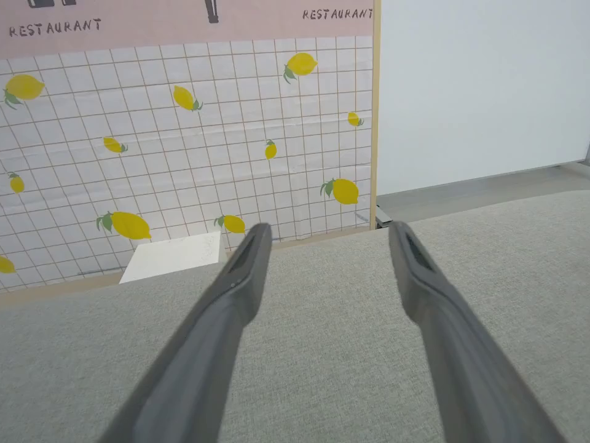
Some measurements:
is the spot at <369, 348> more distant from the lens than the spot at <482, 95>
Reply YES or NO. NO
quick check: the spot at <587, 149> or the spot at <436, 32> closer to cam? the spot at <436, 32>
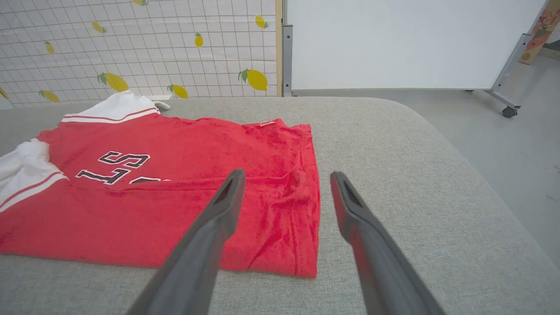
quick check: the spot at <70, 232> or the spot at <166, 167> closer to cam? the spot at <70, 232>
